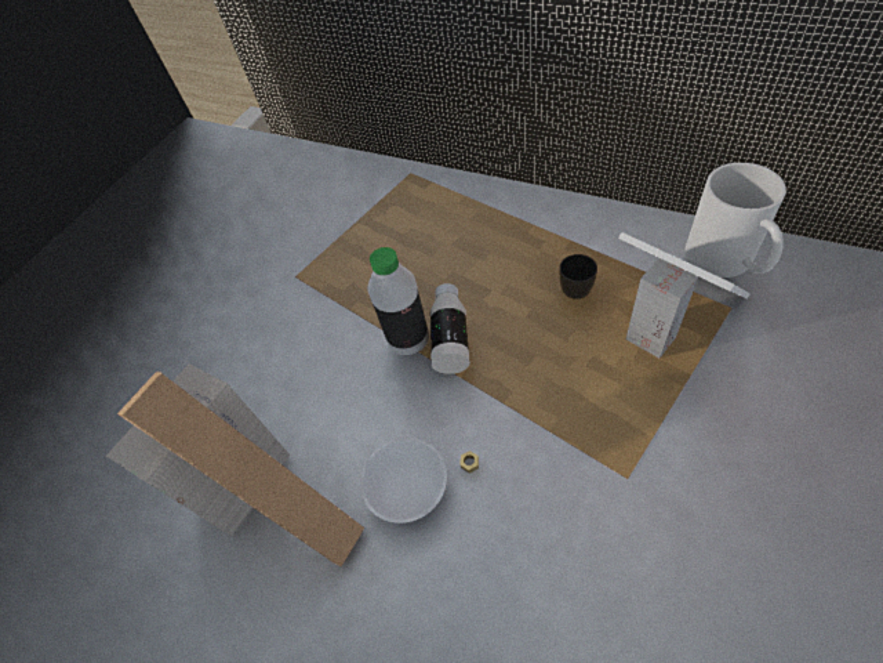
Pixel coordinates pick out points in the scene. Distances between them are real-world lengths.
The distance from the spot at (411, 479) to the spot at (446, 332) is 17.4 cm.
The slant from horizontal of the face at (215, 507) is 90°.
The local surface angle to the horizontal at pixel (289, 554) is 0°.
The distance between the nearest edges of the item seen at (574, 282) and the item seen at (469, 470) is 24.4 cm.
